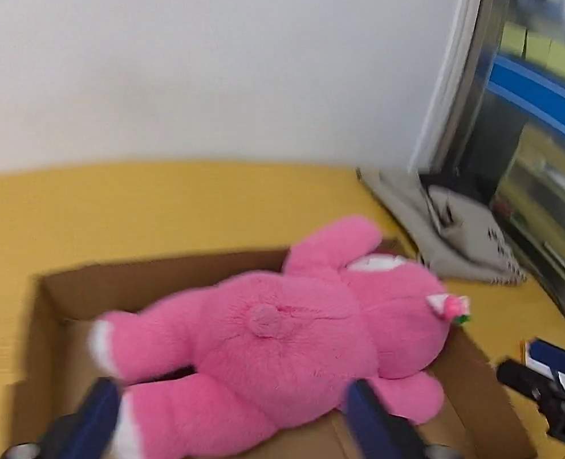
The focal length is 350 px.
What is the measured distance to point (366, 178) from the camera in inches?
33.80

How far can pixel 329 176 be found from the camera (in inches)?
33.72

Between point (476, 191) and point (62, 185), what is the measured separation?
40.26 inches

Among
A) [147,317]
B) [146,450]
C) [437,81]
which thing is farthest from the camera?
[437,81]

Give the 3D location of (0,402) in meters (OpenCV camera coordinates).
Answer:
(-0.282, 0.167, 0.234)

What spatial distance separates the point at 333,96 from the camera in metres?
0.839

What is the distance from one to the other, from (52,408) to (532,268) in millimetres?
1026

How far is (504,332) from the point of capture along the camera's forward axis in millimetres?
513

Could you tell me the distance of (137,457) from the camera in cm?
20.9

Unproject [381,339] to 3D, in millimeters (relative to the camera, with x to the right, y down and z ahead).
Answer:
(91, 96, 295)

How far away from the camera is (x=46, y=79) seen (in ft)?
1.830

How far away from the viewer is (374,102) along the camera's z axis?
890mm

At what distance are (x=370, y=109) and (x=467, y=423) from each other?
2.604ft

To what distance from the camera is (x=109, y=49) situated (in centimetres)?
58.4

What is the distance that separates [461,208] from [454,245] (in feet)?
0.467

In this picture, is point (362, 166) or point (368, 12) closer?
point (368, 12)

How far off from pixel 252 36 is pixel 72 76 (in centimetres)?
38.8

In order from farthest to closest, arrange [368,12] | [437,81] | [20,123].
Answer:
[437,81] > [368,12] > [20,123]

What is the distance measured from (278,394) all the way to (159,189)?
0.499 metres

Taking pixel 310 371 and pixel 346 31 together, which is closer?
pixel 310 371

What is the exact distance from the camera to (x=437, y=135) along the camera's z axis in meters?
1.031

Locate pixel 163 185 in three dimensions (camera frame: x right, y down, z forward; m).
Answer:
(-0.228, -0.089, 0.650)

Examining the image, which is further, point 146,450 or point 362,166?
point 362,166
